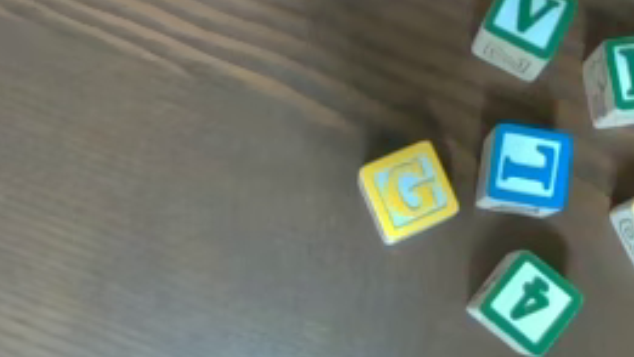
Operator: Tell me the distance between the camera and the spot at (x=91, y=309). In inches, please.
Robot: 13.0
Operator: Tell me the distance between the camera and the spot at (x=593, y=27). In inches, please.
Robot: 13.3
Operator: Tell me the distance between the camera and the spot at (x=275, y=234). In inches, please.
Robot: 13.0
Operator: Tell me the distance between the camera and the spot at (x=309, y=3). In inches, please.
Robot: 13.6
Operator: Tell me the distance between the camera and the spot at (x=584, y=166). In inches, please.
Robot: 13.0
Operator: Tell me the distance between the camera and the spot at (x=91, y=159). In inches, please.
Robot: 13.4
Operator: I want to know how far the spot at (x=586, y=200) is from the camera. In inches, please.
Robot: 12.9
